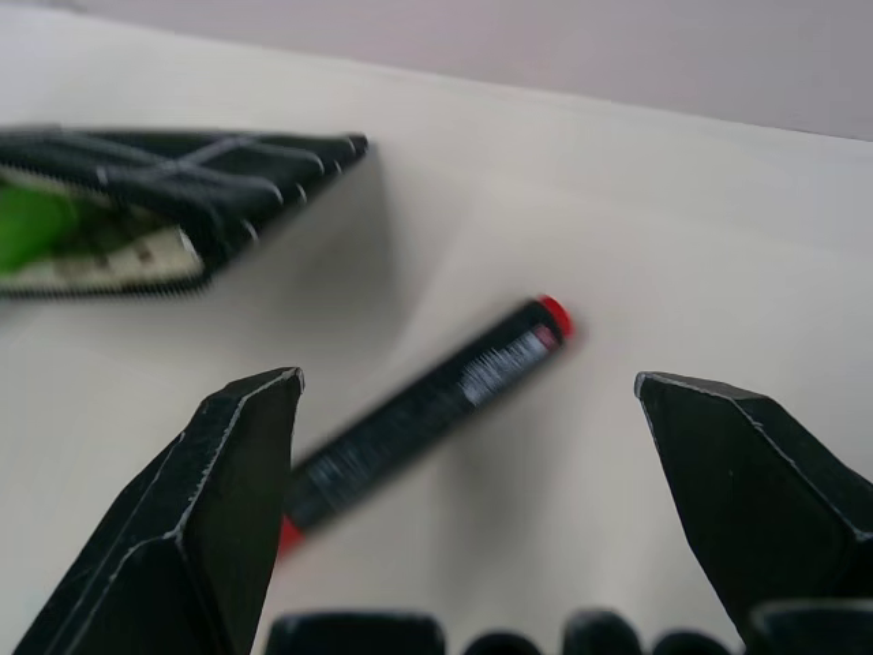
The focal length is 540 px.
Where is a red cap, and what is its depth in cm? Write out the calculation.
Position in the image: (562, 317)
Opposite edges: (544, 294), (572, 335)
Apparent size = sqrt((572 - 544)**2 + (335 - 294)**2) = 50 px
Actual size ~ 1.6 cm
Depth = focal length * actual size / apparent size = 540 * 1.6 / 50 = 17.3 cm
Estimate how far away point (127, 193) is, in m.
0.140
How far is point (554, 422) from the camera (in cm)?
15.7
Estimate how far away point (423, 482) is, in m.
0.154
